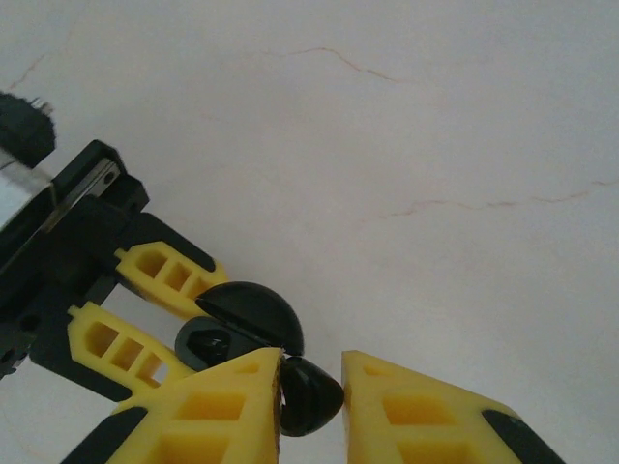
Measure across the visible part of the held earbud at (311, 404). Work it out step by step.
Actual span ~ 1.7 cm
Endpoints: (311, 362), (312, 432)
Span in the image = sqrt((312 - 311)**2 + (432 - 362)**2) = 70 px
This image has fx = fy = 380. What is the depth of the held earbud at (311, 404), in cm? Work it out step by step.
Distance from the camera = focal length * actual span / span in the image = 380 * 1.7 / 70 = 9.2 cm
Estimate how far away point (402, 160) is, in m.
0.269
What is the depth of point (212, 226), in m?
0.277
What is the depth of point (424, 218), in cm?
25.4
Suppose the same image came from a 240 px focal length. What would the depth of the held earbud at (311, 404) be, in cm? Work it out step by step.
Distance from the camera = focal length * actual span / span in the image = 240 * 1.7 / 70 = 5.8 cm
